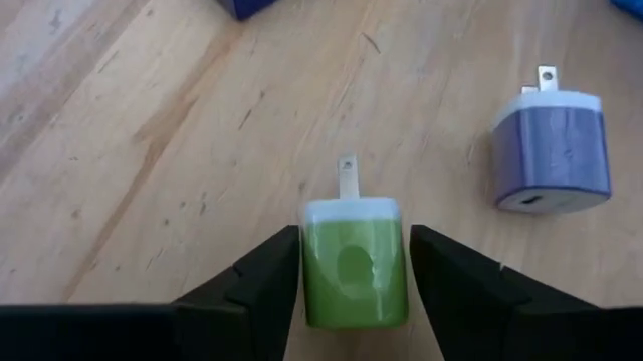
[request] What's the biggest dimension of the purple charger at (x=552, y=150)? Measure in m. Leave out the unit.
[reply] 0.053
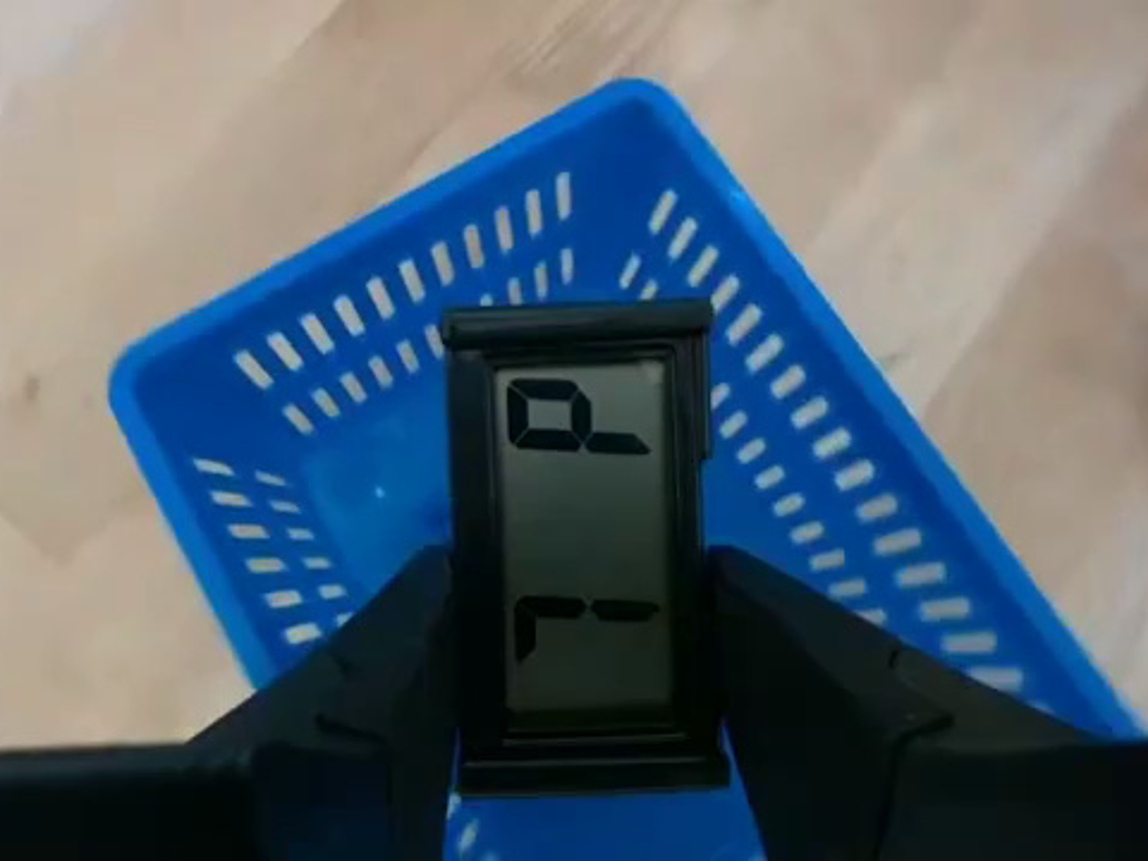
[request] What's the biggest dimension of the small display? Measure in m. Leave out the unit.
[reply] 0.060
